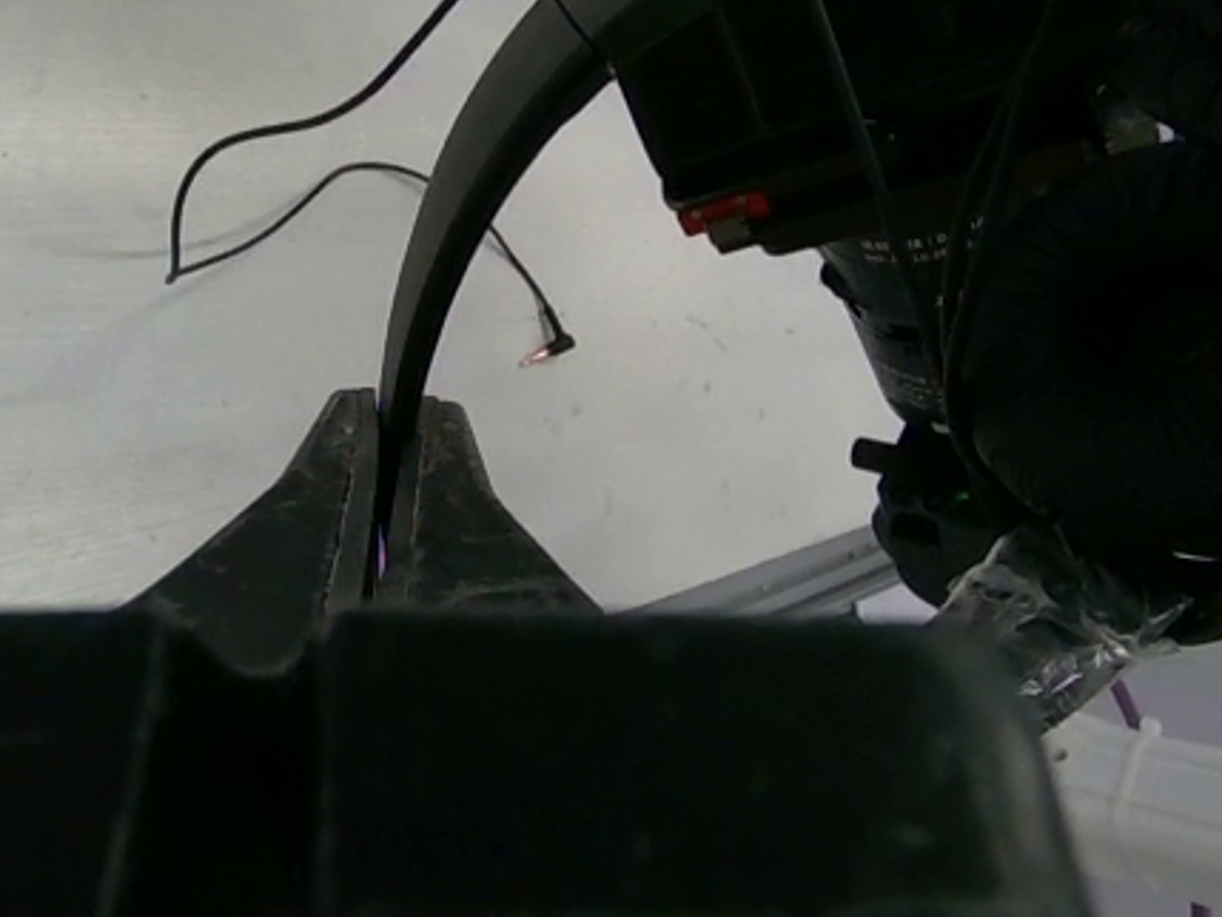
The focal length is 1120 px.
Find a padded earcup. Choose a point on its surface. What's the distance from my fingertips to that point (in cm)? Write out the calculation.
Where the fingertips would meet: at (405, 421), depth ≈ 14.9 cm
Padded earcup: at (1123, 320), depth ≈ 18.1 cm
Ahead = object depth − fingertip depth = 18.1 − 14.9 = 3.2 cm
Right of the fingertips ≈ 11.6 cm
Down from the fingertips ≈ -1.3 cm
Distance = √(ahead² + right² + down²) = √(3.2² + 11.6² + (-1.3)²) = 12.1 cm
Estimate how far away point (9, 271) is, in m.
0.39
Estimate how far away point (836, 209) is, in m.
0.24
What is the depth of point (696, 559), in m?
0.60
